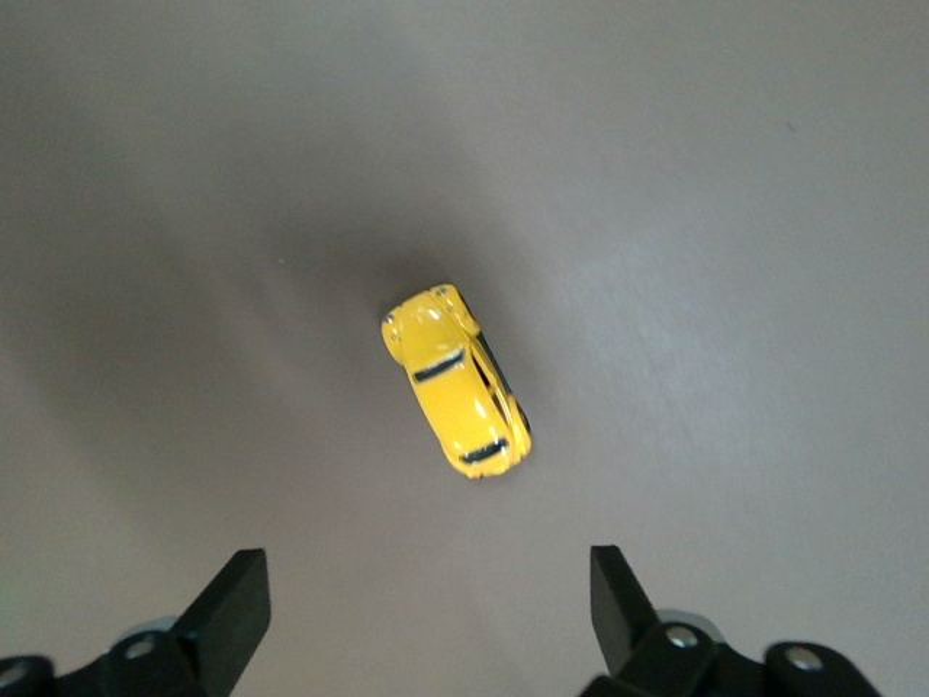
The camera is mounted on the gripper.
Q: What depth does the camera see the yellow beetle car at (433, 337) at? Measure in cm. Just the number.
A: 27.1
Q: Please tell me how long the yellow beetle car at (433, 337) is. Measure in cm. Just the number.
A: 9.8
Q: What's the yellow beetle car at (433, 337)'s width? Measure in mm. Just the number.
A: 42
